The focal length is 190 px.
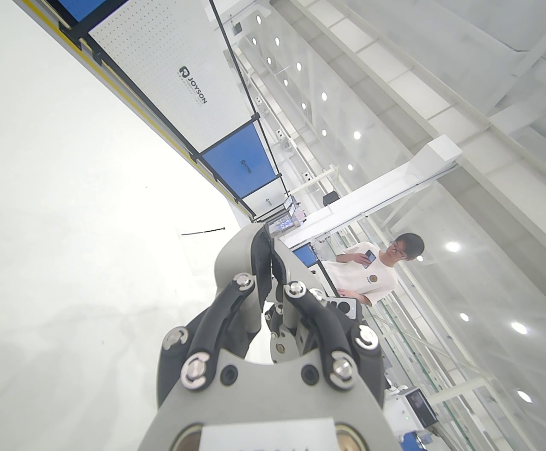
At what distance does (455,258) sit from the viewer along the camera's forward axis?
128.49 inches

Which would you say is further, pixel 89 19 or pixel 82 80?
pixel 89 19

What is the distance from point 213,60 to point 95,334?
1.98 m

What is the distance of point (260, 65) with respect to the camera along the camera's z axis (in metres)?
5.57

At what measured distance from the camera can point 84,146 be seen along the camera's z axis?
0.22m

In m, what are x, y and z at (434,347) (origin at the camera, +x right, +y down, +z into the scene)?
(3.671, 2.578, 4.179)

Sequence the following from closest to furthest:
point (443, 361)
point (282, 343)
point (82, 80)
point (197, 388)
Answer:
1. point (197, 388)
2. point (282, 343)
3. point (82, 80)
4. point (443, 361)

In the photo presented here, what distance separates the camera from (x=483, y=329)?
3.27m

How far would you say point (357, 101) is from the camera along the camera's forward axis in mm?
3705

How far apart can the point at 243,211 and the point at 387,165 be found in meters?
2.89

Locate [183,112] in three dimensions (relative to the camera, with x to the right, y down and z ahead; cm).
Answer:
(-76.0, -106.0, 173.0)

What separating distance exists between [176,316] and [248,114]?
7.004 feet

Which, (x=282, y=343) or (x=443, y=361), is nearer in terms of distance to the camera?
(x=282, y=343)

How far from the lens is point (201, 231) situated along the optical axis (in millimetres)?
410

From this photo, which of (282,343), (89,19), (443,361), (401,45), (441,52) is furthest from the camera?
(443,361)

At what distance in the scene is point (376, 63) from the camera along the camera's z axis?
3373 mm

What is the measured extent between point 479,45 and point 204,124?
3572mm

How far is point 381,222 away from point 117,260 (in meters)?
5.09

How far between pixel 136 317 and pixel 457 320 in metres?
5.41

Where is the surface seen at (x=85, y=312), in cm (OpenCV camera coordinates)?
(-14.1, 6.4, 14.8)

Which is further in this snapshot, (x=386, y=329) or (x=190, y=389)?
(x=386, y=329)

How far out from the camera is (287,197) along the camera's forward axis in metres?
3.43

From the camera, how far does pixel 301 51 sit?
4.44 metres
